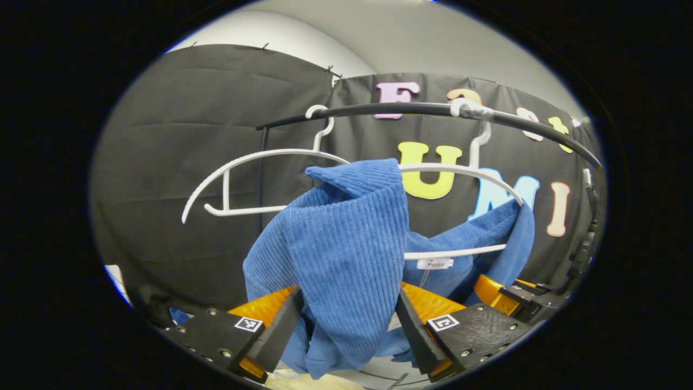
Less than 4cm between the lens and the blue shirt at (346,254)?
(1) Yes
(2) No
2

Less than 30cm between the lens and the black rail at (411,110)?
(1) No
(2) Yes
2

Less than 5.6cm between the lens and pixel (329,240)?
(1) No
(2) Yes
1

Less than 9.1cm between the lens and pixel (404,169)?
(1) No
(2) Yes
1

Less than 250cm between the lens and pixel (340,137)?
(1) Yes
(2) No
1

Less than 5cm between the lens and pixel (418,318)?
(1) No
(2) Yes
1

